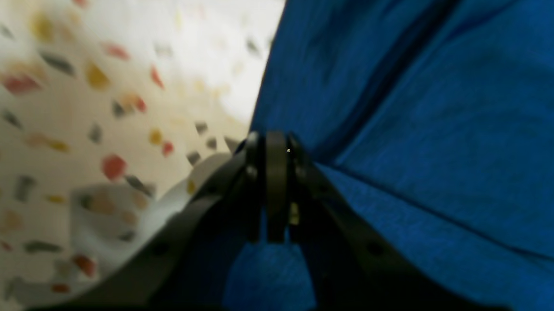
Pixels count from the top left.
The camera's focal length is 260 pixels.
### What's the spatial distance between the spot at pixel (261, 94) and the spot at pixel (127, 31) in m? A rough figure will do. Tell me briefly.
~0.09 meters

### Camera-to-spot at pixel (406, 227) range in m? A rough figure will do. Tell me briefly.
Somewhere near 0.17 meters.

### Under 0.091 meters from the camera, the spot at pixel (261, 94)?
no

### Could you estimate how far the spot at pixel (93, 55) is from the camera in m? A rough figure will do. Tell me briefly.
About 0.15 meters.

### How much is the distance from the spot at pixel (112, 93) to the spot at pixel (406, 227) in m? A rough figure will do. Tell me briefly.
roughly 0.20 meters

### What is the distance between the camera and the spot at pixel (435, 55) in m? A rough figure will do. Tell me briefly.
0.16 meters from the camera.

